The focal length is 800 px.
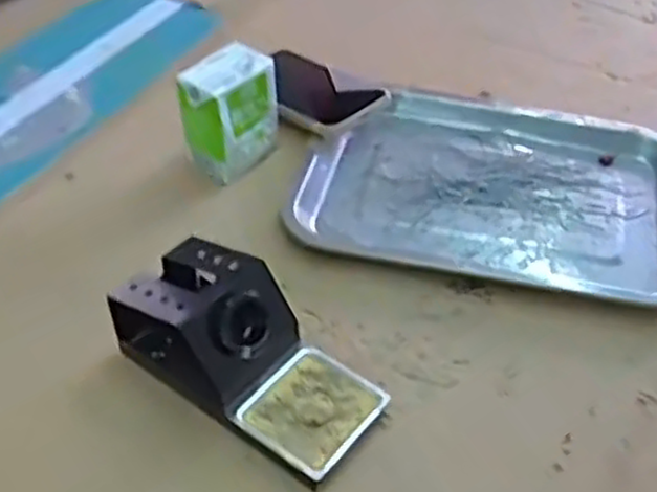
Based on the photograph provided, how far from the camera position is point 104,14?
2.801 ft

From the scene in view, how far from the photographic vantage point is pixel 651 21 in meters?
0.857

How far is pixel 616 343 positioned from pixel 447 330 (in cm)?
11.7

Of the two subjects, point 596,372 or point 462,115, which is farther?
point 462,115

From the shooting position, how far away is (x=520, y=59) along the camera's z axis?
799 millimetres

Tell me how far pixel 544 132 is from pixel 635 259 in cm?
14.8

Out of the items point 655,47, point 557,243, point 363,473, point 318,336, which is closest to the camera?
point 363,473

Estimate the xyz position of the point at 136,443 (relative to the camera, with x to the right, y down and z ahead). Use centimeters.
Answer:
(-11.0, 11.6, 49.2)

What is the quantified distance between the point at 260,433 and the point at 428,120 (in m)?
0.338

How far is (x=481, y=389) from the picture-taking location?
0.514 m

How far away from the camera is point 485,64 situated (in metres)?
0.802

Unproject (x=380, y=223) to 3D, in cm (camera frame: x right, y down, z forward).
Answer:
(4.1, -1.7, 61.4)

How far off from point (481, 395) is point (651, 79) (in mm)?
425

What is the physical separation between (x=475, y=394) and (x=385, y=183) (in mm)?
203

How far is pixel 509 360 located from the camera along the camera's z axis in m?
0.526

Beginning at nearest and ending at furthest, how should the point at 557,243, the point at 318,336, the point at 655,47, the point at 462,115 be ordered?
1. the point at 318,336
2. the point at 557,243
3. the point at 462,115
4. the point at 655,47

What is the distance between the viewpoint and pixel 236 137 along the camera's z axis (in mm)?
633

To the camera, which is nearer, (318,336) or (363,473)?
(363,473)

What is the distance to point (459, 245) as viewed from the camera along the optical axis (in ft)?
1.971

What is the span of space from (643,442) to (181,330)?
0.288 metres

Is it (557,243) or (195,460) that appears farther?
(557,243)

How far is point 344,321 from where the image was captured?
55.5cm

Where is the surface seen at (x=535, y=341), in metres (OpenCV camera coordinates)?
(0.142, 0.066, 0.535)
